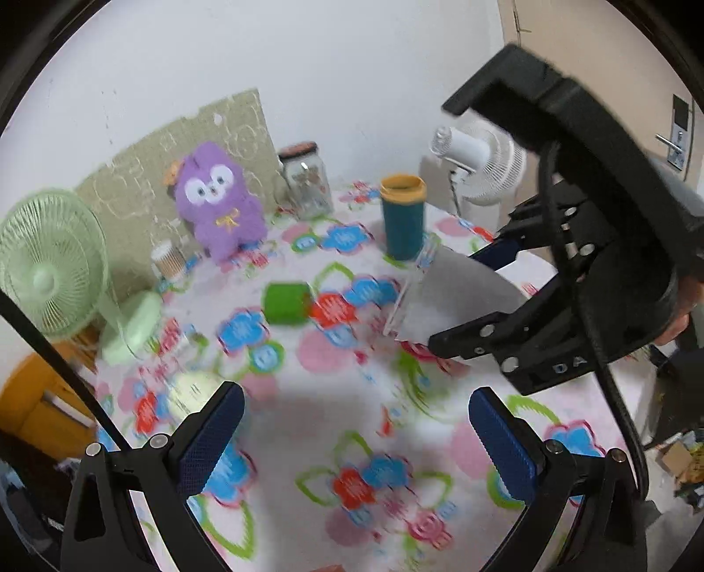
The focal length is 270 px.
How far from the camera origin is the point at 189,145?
369mm

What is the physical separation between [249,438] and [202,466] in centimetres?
18.7

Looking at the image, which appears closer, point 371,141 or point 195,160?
point 195,160

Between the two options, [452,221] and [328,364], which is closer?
[328,364]

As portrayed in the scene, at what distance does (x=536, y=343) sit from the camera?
0.10 metres

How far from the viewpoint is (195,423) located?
77 mm

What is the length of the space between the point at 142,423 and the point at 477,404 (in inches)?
15.02

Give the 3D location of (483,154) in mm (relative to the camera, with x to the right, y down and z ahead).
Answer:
(359, -424, 603)

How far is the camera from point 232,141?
41.9 cm

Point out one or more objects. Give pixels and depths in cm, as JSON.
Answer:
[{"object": "white fan", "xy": [479, 165], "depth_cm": 62.9}]

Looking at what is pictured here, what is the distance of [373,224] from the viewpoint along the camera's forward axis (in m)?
0.45

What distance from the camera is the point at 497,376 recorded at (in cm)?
23.4

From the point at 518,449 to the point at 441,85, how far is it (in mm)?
970

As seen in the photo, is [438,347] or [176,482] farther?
[438,347]

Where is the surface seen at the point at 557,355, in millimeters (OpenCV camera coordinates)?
(83, 20, 87)

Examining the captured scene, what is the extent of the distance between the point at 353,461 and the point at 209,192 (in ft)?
1.46

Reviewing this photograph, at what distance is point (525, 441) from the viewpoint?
6.6 cm

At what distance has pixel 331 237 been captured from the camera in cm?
43.7
